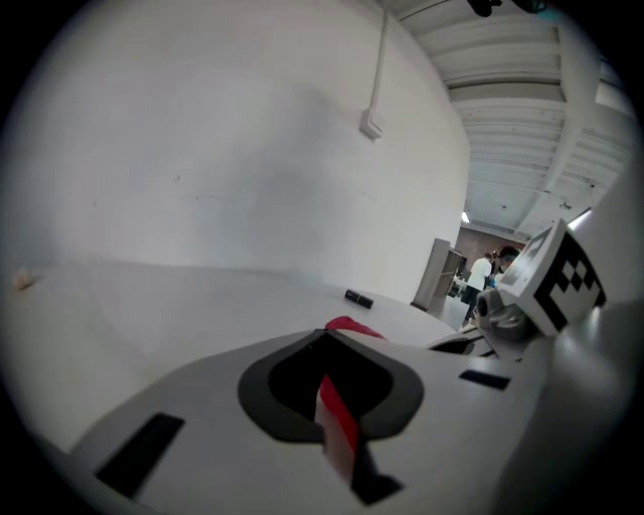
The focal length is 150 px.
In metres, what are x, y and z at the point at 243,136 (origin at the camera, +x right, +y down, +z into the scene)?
(-0.190, -0.294, 0.283)

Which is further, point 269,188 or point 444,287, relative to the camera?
point 444,287

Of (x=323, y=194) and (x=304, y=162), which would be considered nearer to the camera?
(x=304, y=162)

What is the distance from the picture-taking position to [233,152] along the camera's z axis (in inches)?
11.33

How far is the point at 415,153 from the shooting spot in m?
0.62

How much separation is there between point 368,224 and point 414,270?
0.64 m

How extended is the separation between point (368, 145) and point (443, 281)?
1.45 metres

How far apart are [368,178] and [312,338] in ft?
1.90

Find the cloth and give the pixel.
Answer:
(352, 327)

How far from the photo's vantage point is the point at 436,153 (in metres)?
0.74

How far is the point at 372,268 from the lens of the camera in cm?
68.8

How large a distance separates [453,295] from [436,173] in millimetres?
3916

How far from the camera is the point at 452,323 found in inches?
37.01

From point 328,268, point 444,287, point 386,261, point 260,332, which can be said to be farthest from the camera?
point 444,287

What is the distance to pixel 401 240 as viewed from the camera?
761 millimetres

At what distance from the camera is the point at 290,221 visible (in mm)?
420

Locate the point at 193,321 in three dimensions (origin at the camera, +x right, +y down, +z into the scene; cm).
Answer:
(-19.6, 9.7, 18.1)

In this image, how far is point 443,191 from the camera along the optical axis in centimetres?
92.6
